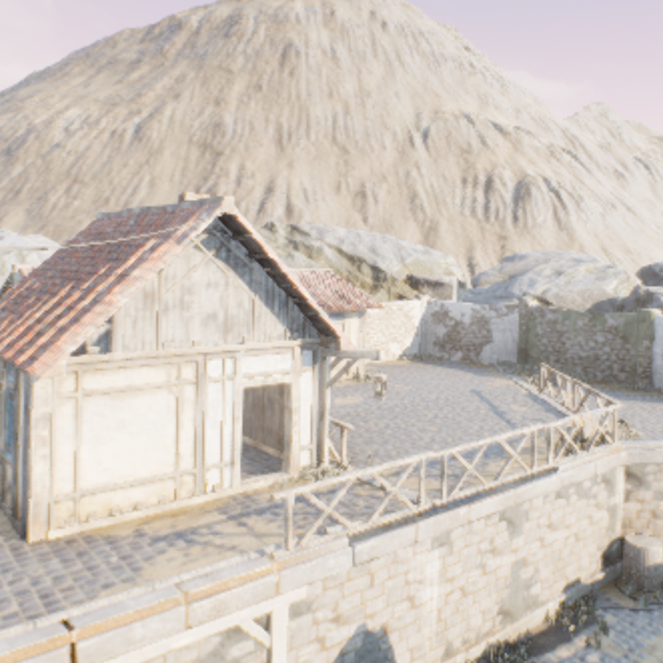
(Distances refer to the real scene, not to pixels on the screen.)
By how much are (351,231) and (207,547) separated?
1125 inches

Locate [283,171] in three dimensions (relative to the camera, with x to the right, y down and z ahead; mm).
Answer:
(-4434, -15969, 63352)

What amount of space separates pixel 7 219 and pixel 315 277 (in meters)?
45.6

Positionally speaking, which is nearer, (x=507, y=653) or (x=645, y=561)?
(x=507, y=653)

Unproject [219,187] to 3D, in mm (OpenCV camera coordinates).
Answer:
(-10010, -13605, 60764)

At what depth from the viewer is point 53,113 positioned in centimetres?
7924

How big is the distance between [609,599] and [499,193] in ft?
162

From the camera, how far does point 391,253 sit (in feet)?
121

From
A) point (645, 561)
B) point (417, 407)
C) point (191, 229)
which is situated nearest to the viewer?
point (191, 229)

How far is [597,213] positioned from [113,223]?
54940 millimetres

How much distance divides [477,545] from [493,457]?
317 cm

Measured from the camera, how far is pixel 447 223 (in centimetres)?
5769

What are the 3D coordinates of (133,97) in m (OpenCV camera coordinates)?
(-22.72, -27.82, 77.48)

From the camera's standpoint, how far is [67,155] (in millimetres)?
69113

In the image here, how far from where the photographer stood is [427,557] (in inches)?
501

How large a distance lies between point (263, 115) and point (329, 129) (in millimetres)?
7455

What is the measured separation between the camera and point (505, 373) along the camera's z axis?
92.5 ft

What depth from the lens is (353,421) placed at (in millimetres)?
20223

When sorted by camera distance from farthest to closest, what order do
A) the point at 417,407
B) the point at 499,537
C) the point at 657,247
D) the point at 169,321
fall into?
1. the point at 657,247
2. the point at 417,407
3. the point at 499,537
4. the point at 169,321

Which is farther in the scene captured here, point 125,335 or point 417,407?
point 417,407

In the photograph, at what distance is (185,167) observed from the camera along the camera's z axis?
65145 mm

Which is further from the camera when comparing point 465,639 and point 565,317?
point 565,317

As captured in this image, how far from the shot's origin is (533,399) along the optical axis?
75.4 ft
